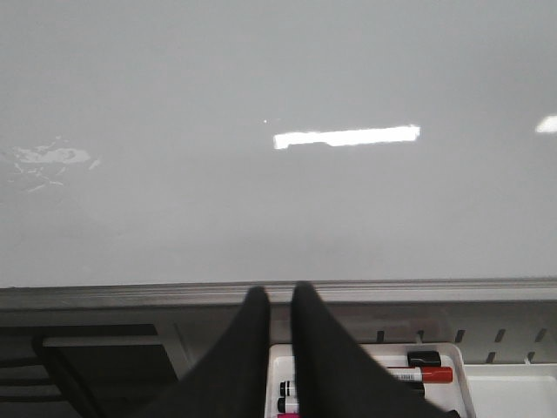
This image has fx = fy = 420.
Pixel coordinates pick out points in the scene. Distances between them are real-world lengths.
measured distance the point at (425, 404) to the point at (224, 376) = 32 millimeters.
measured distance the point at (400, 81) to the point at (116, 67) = 217 millimeters.
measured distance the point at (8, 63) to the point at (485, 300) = 416 millimeters.
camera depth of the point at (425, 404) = 64 millimeters.
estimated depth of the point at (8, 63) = 338 millimeters.
